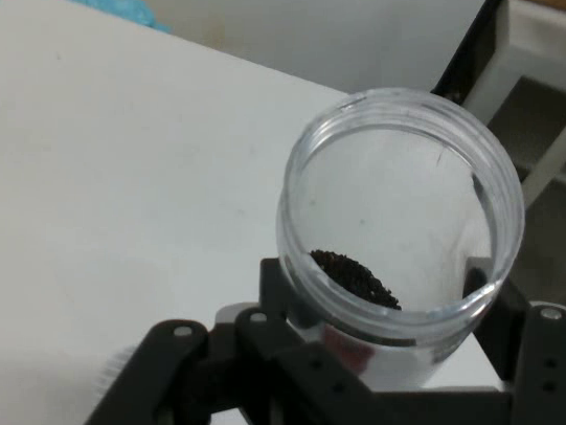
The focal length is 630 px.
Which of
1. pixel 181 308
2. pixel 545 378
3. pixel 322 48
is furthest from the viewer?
pixel 322 48

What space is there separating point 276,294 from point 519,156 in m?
1.227

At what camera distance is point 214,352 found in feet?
0.465

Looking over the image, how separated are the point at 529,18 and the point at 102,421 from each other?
119.0 centimetres

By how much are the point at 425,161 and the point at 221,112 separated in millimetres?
529

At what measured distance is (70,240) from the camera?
0.552m

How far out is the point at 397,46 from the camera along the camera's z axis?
101.4cm

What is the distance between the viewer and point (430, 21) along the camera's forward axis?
0.978m

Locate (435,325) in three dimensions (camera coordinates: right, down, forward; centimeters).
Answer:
(3.8, 2.8, 15.7)

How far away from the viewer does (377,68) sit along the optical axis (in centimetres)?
104.8

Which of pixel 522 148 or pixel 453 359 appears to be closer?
pixel 453 359

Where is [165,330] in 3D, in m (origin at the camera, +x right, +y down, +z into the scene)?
(-0.026, 0.027, 0.142)

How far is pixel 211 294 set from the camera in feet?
1.818

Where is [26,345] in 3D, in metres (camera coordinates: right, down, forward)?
(-0.197, 0.103, 0.487)

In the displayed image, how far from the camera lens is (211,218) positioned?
60.4 centimetres

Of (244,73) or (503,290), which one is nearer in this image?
(503,290)

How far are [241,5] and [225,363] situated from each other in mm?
911

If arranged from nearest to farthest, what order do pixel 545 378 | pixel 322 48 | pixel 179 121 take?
pixel 545 378, pixel 179 121, pixel 322 48

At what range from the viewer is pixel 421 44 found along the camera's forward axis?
1.009 metres

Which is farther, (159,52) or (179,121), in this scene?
(159,52)

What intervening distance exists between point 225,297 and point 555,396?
458 millimetres

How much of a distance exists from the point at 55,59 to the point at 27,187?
183 mm

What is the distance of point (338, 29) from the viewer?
0.999 metres
